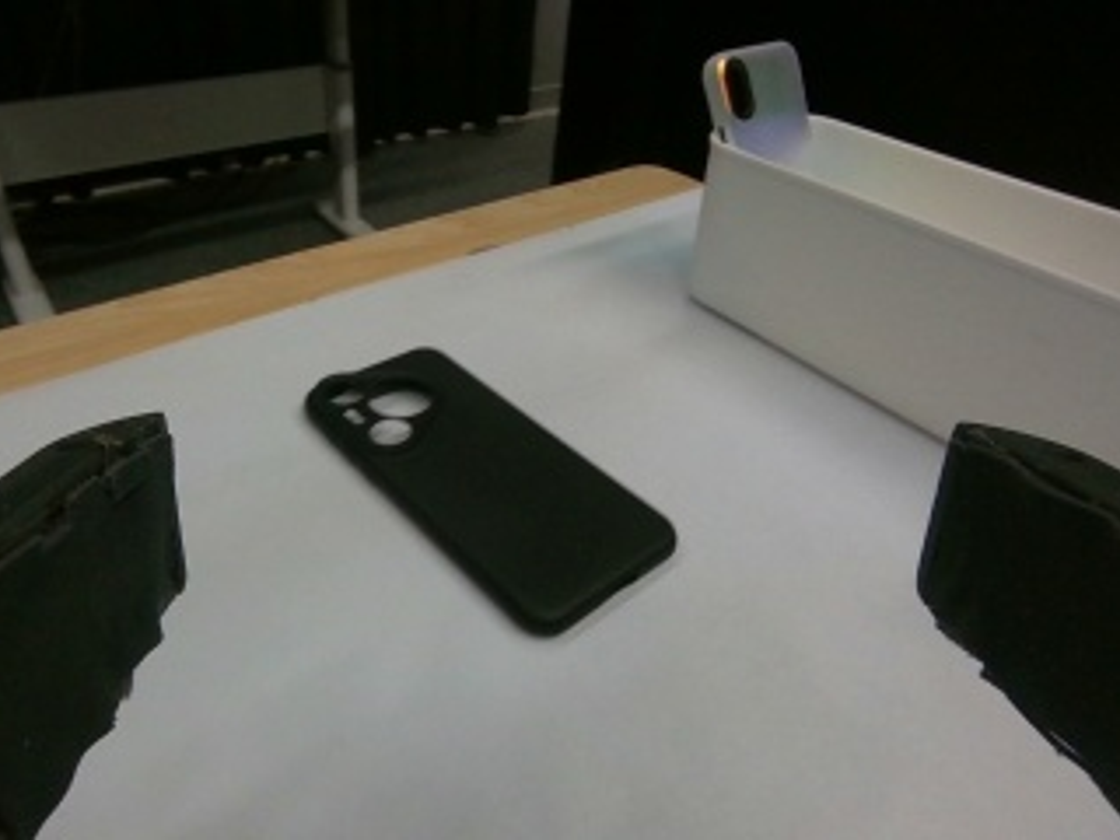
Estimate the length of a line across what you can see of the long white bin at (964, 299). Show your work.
Real size ≈ 13.1 cm
Opposite edges: (904, 417), (1014, 178)
Size in pixels = √((1014 - 904)² + (417 - 178)²) = 263 px
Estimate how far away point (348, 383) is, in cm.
34.5
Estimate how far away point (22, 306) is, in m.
1.50
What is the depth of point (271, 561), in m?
0.28
